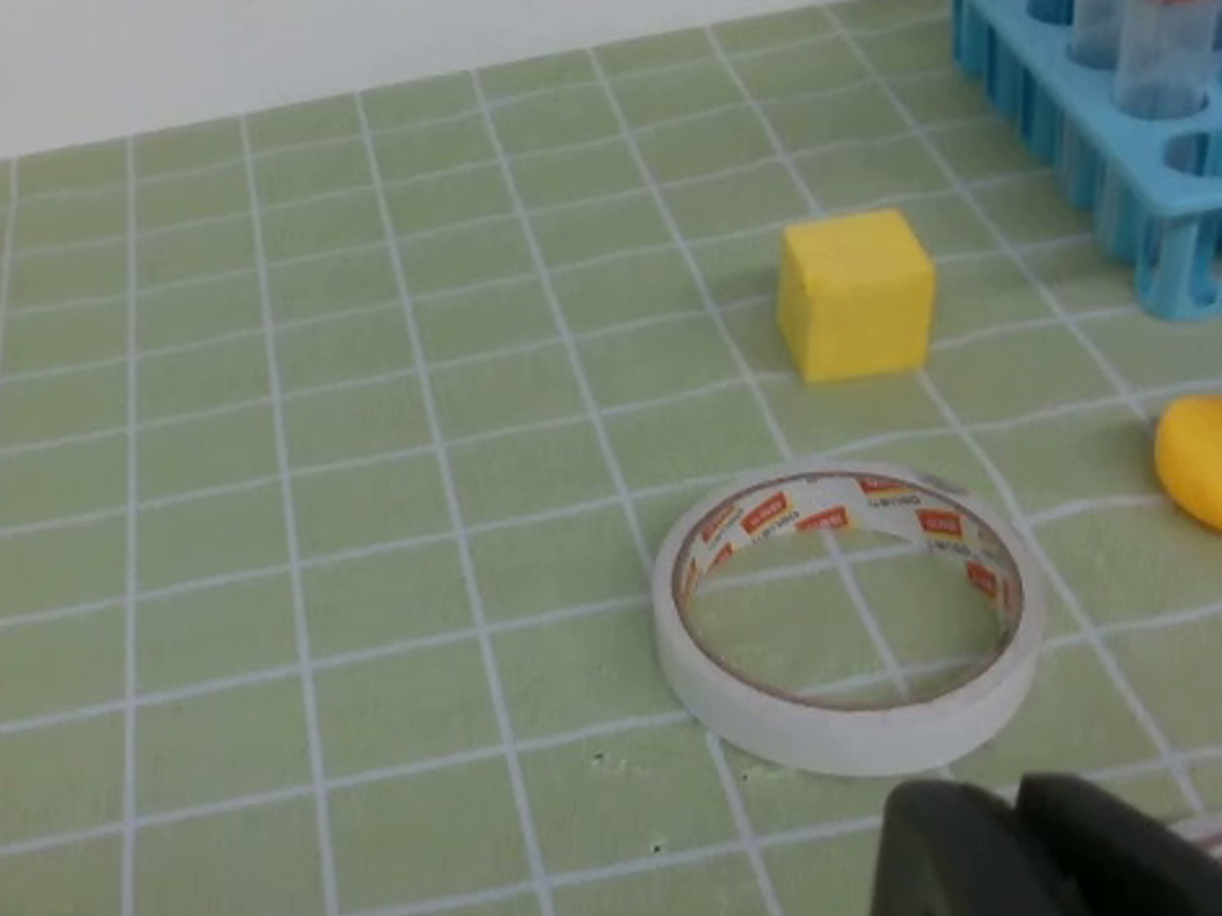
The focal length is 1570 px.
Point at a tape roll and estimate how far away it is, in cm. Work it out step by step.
Pixel: (815, 735)
Edges: (655, 618), (1044, 618)
Size in pixels = 1044 − 655 = 389 px
Physical size ≈ 9.3 cm
Depth = focal length × physical size ÷ size in pixels = 1570 × 9.3 ÷ 389 = 37.5 cm
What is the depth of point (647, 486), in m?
0.469
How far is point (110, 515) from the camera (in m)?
0.496
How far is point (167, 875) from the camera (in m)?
0.387
